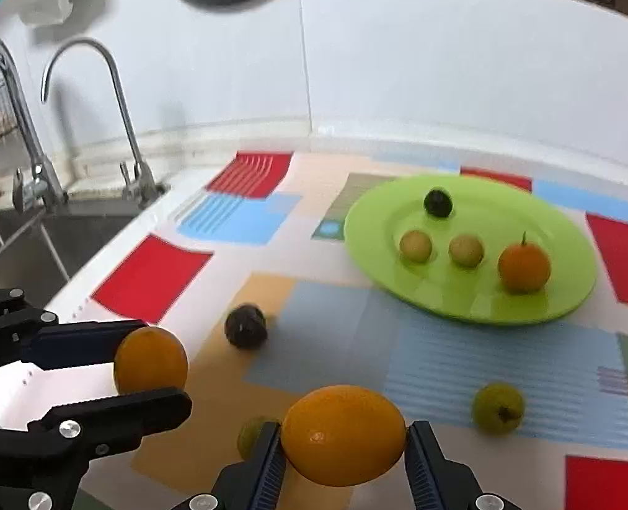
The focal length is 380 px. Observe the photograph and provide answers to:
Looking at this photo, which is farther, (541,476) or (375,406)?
(541,476)

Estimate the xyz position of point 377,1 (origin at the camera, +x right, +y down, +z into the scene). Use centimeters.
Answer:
(6.0, -28.6, 35.2)

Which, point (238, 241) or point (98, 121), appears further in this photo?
point (98, 121)

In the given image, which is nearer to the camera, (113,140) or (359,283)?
(359,283)

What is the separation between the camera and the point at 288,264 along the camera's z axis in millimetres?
316

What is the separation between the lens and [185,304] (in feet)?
0.952

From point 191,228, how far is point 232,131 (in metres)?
0.197

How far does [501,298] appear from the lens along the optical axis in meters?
0.248

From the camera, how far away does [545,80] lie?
33.2cm

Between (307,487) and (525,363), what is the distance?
0.154m

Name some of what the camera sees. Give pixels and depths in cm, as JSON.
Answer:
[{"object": "green plate", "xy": [371, 250], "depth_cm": 29.7}]

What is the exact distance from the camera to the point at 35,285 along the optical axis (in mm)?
585

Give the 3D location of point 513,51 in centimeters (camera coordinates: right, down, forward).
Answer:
(20.3, -23.2, 33.0)

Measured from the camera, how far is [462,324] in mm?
241

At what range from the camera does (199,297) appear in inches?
11.60

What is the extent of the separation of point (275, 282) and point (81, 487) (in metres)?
0.205

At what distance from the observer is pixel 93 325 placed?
0.134 metres

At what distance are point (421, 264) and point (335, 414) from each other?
21.3cm
